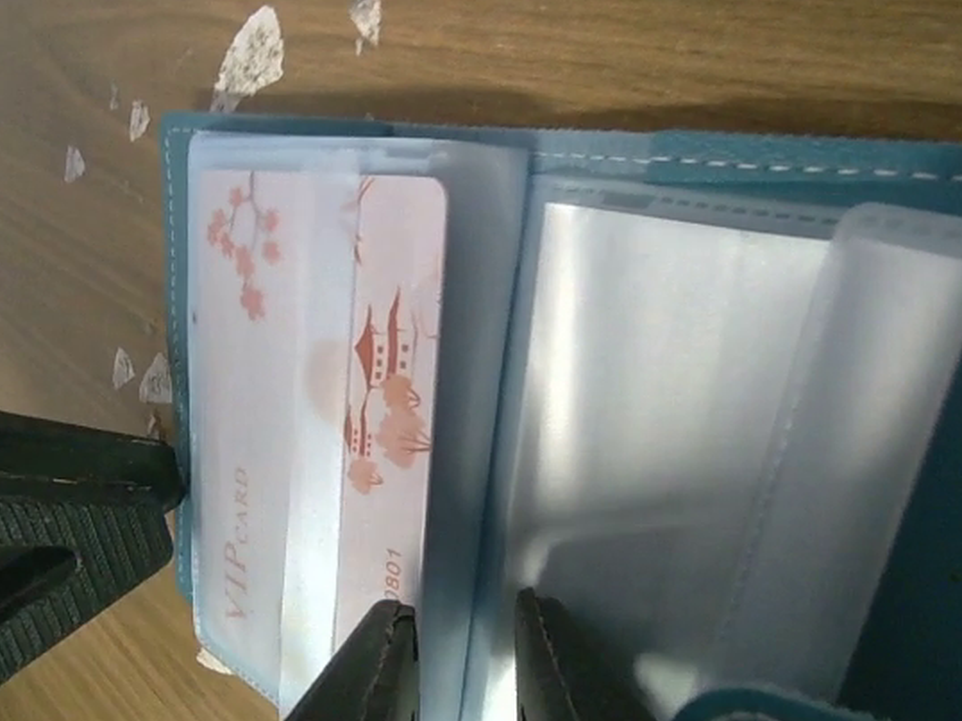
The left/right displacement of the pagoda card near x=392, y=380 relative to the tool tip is 1 cm to the left.
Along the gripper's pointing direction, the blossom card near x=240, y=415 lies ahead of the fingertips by 3 cm.
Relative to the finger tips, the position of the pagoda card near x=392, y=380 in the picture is higher.
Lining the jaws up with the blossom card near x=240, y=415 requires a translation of 4 cm to the left and 2 cm up.
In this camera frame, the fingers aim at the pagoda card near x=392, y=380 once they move up.
